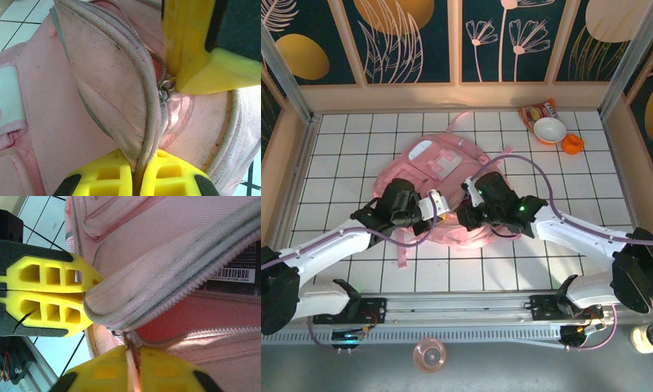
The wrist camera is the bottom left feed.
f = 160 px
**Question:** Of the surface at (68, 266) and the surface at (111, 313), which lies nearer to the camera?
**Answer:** the surface at (111, 313)

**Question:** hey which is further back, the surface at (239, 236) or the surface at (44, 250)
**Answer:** the surface at (44, 250)

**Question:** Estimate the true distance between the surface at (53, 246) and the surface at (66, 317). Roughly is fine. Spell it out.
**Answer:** thirty-one centimetres

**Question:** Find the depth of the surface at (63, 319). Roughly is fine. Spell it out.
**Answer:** ten centimetres

